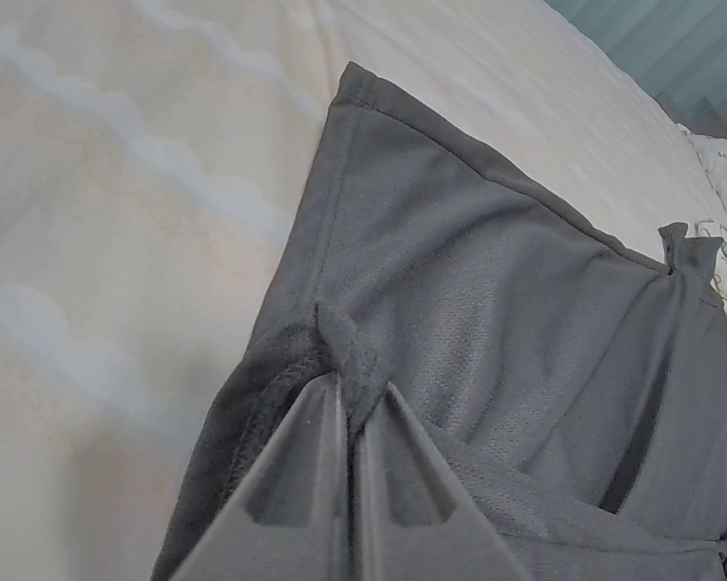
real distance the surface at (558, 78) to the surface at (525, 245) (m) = 0.402
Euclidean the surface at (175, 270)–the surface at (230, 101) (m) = 0.086
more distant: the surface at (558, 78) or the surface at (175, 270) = surface at (558, 78)
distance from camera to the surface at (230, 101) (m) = 0.147
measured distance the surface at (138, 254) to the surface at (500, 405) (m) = 0.148
